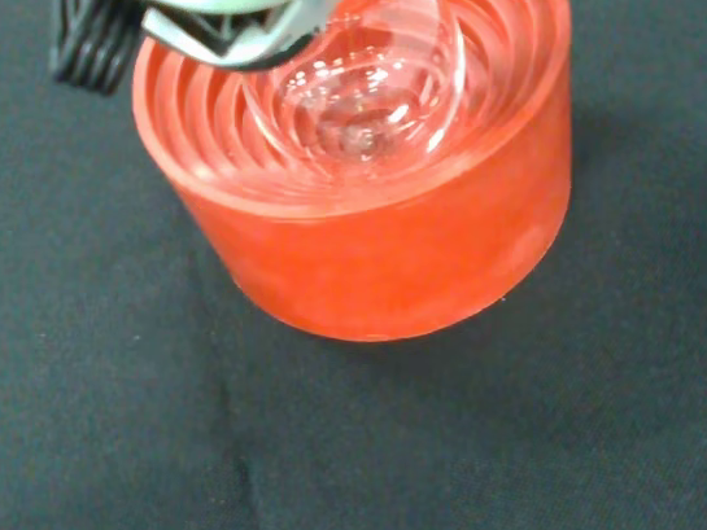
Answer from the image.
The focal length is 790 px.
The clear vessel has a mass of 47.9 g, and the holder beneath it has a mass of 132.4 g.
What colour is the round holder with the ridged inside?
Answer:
It is bright orange-red.
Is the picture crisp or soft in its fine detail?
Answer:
The picture is rather soft, with fine detail looking slightly blurred.
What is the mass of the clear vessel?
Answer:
47.9 g
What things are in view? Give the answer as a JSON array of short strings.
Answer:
["round ridged holder", "clear rounded vessel", "part of the gripper", "black cables", "dark cloth-like surface"]
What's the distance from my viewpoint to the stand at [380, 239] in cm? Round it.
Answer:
Relative to the camera, the stand at [380, 239] sits at a depth of 15 centimetres.
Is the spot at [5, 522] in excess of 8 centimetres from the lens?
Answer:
Yes
